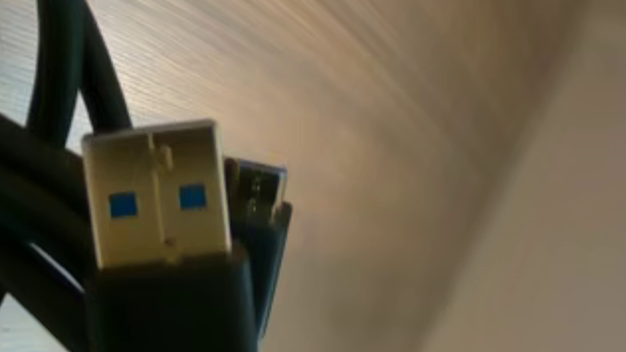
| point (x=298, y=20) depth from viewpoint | 14.2 inches. |
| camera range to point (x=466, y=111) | 26.2 inches. |
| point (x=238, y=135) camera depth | 14.1 inches. |
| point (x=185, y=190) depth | 2.7 inches. |
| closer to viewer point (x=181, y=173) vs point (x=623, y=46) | Point (x=181, y=173). |
